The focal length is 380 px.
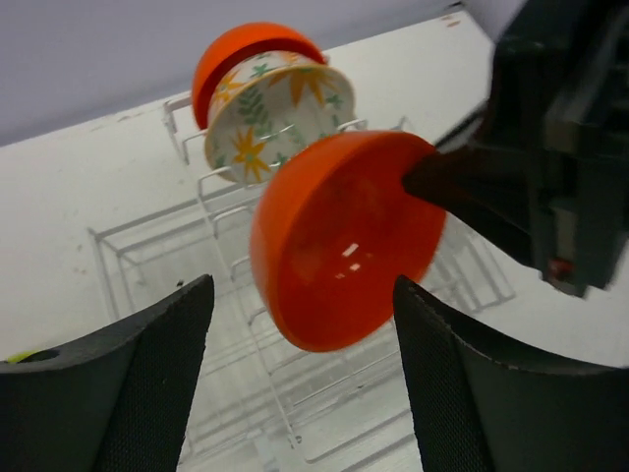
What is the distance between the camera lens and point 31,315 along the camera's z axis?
1.589ft

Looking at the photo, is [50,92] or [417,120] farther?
[417,120]

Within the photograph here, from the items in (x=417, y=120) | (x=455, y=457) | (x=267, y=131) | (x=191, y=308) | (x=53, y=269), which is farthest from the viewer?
(x=417, y=120)

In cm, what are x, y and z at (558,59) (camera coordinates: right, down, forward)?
(5.3, -4.0, 8.4)

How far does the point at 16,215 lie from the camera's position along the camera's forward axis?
52.9 cm

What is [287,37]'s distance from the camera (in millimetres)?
253

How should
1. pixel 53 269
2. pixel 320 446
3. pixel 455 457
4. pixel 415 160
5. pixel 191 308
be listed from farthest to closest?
pixel 53 269 → pixel 320 446 → pixel 415 160 → pixel 191 308 → pixel 455 457

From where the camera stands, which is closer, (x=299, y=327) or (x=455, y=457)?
(x=455, y=457)

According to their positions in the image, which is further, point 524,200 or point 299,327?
point 299,327

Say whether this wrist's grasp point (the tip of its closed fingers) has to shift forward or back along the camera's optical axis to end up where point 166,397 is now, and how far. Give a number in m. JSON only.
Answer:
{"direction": "back", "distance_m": 0.044}

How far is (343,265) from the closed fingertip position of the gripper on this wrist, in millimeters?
80

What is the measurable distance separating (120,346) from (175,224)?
492mm

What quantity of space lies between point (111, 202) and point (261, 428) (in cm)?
37.5

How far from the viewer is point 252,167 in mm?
314

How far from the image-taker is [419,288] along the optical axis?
0.421 ft

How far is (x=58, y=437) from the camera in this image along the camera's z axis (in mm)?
63

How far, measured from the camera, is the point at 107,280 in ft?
1.67

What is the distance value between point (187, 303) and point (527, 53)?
0.12m

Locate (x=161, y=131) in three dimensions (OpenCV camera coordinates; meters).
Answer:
(-0.250, -0.170, 0.599)

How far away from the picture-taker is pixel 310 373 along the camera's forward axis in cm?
48.8

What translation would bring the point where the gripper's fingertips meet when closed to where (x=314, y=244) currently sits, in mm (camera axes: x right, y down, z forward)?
(4, -22, 66)

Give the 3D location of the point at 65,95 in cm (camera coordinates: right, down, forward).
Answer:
(-37.4, -21.0, 55.4)

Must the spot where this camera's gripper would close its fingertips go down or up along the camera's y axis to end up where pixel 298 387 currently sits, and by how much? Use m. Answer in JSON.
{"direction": "down", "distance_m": 0.163}

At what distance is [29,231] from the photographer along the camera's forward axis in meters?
0.52

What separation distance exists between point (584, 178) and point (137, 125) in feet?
2.10

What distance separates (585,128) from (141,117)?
64.9cm
